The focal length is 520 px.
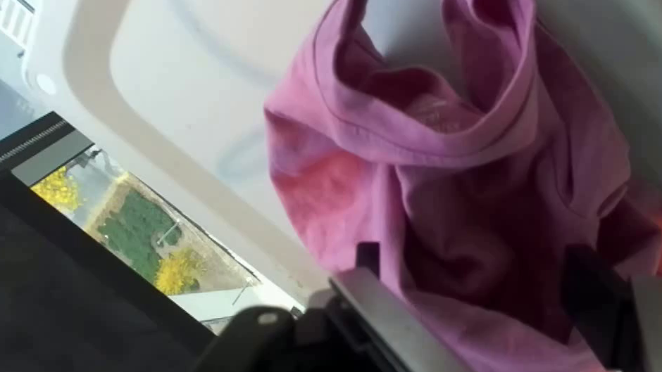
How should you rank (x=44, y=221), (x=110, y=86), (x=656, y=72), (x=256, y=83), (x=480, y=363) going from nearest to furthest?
(x=480, y=363)
(x=656, y=72)
(x=256, y=83)
(x=110, y=86)
(x=44, y=221)

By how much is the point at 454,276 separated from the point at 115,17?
0.223 meters

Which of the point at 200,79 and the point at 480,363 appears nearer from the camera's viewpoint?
the point at 480,363

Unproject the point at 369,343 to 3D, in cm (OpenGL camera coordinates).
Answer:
(0.8, -3.1, -10.1)

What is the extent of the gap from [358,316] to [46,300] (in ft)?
3.331

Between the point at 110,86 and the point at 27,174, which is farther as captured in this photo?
the point at 27,174

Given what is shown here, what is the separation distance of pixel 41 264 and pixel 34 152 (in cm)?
25.0

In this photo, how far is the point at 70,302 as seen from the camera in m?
0.988

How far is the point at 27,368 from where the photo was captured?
91.4 centimetres

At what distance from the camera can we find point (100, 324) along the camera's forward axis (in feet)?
3.276

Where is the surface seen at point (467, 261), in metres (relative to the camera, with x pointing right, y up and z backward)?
(0.049, -0.027, -0.179)

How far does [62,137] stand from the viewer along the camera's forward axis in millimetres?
1188

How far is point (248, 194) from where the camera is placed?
0.323 m

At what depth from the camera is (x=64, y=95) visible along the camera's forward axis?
32.6 centimetres

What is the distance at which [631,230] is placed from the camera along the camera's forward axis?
0.192 metres

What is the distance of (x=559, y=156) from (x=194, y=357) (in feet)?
3.359

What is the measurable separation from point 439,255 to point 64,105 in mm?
263

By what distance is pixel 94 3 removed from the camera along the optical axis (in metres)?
0.278

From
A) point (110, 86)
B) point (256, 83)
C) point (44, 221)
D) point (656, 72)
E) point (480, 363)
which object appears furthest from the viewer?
point (44, 221)

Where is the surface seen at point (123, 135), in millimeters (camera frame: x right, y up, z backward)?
(-127, 31, -335)

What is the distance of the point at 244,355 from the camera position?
9.8 cm

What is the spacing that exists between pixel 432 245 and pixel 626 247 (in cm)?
8.3

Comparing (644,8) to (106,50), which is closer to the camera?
(644,8)
